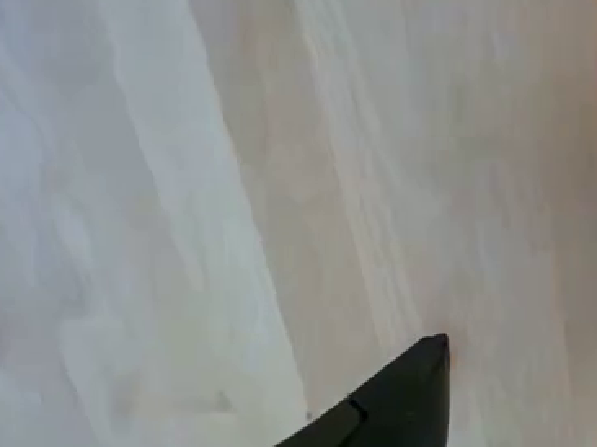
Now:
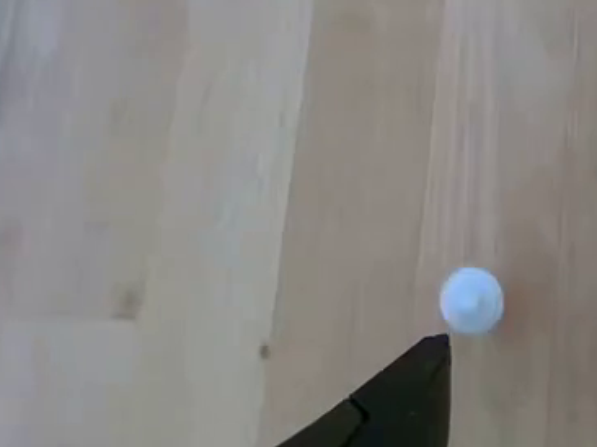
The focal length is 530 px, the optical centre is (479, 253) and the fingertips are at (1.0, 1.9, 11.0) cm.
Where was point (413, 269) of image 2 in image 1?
[378, 349]
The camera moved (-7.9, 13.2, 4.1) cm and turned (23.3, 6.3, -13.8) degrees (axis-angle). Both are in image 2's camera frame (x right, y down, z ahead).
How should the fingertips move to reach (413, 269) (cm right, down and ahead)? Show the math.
In image 1: (378, 349)
Lens distortion: small
Corrected for the turn = (378, 349) rotated by (-23.3, -6.3, 13.8) degrees = (239, 567)
Shift in y = 567 − 269 = 298 px
Pixels from centre = 567 − 253 = 314 px
Depth = (focal length × move down − pixels from centre × move ahead) / shift = (530 × 13.2 − 314 × 4.1) / 298 = (6996 − 1287.4) / 298 = 5708.6 / 298 = 19.2 cm
Right of the camera = (x − centre x) × depth / focal length = (413 − 479) × 19.2 / 530 = -2.4 cm
Down from the camera = (y − centre y) × depth / focal length = (269 − 253) × 19.2 / 530 = 0.6 cm
Offset = (right, down, depth) − fingertips = (-2.4, 0.6, 19.2) − (1.0, 1.9, 11.0) = (-3.4, -1.3, 8.2) cm
Between the fingers? no
